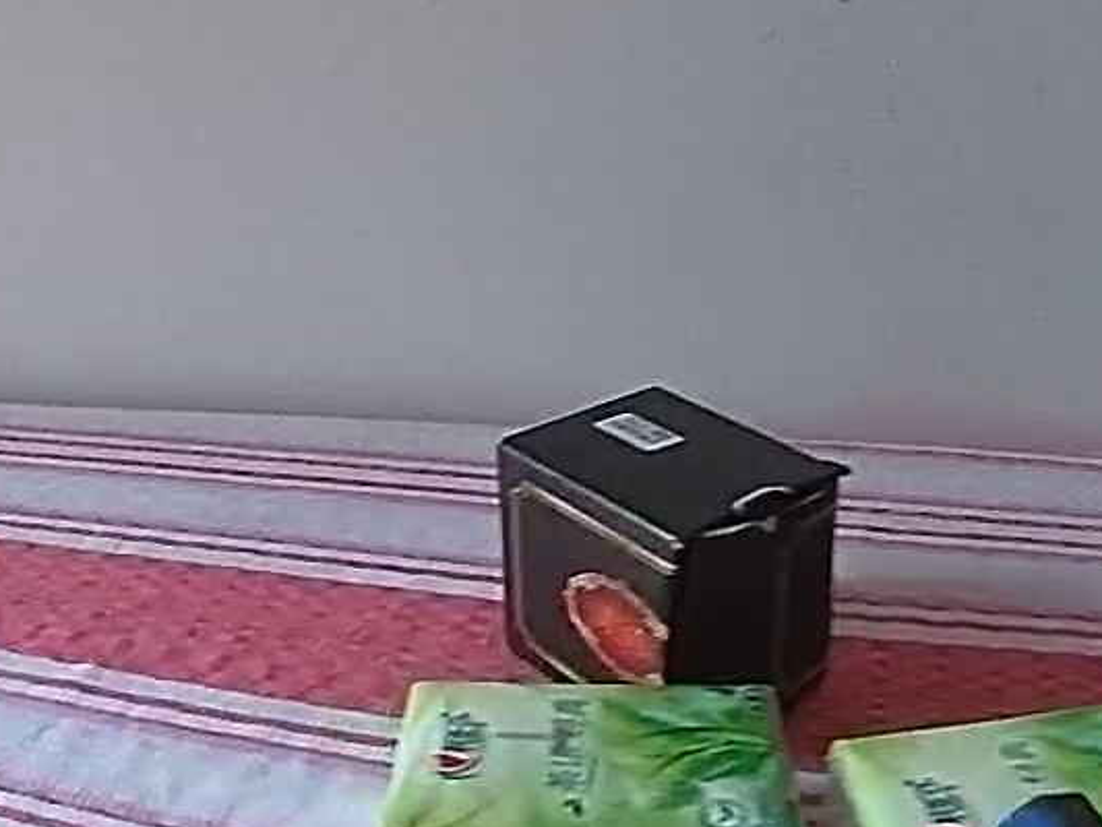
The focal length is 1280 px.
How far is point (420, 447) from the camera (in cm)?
40.4
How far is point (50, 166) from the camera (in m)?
0.432
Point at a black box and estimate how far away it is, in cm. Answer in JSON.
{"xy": [670, 544], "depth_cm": 23.6}
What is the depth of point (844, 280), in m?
0.382
